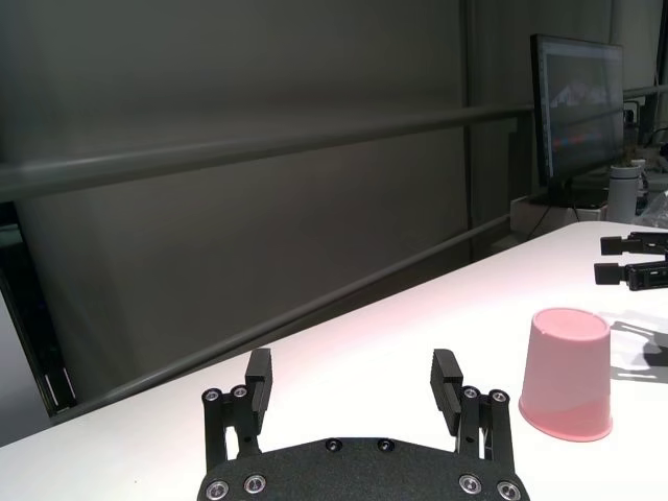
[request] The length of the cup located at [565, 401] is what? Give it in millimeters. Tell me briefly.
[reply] Looks like 99 mm.
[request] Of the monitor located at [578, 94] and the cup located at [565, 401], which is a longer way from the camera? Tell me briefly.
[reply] Looks like the monitor.
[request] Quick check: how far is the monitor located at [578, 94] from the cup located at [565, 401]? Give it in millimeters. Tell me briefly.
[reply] Around 1133 mm, point to point.
